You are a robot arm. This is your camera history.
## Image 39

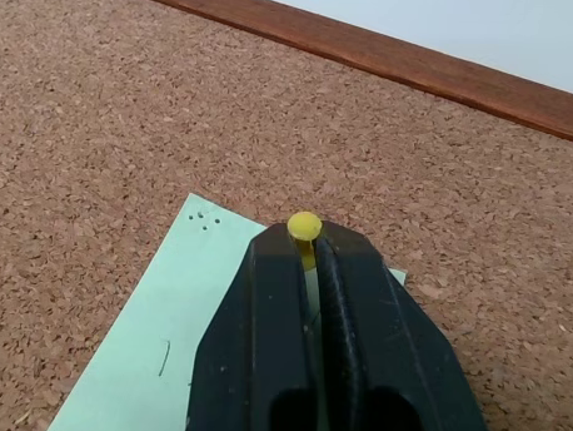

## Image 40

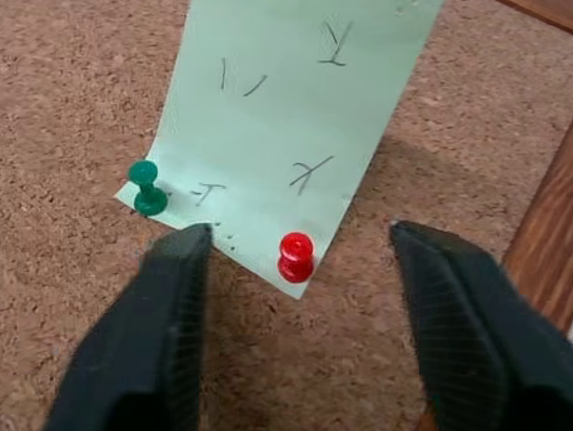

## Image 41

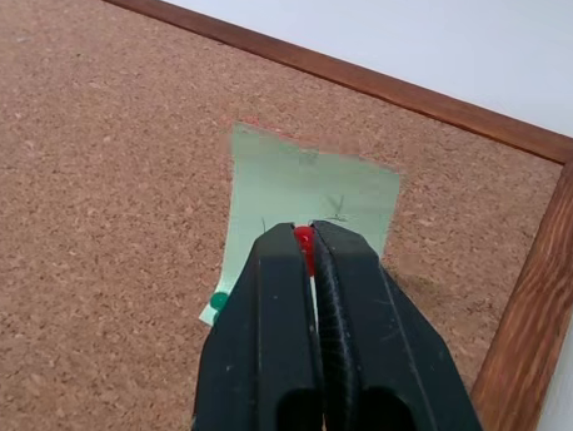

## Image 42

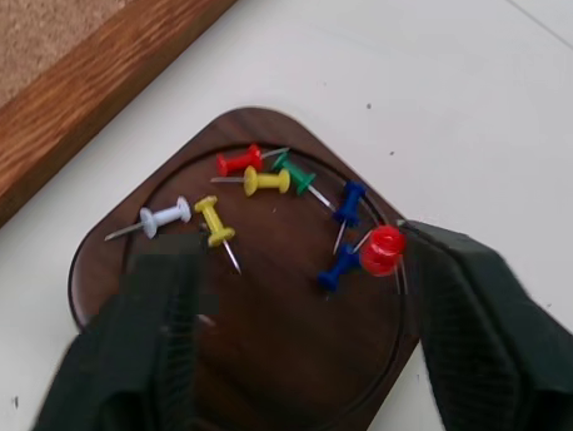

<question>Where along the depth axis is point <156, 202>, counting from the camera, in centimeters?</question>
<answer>About 14.9 centimeters.</answer>
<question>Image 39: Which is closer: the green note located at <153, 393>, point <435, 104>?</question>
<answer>The green note located at <153, 393>.</answer>
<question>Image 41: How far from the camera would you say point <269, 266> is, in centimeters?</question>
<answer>About 7.7 centimeters.</answer>
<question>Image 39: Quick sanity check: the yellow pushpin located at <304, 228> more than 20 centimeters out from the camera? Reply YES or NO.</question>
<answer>NO.</answer>
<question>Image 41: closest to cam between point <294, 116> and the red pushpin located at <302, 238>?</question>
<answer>The red pushpin located at <302, 238>.</answer>
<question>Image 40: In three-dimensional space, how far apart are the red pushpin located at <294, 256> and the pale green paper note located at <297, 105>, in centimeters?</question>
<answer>About 3.5 centimeters.</answer>
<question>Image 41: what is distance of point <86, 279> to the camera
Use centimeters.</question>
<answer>About 17.2 centimeters.</answer>
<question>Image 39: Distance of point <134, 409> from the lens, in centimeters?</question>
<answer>About 8.6 centimeters.</answer>
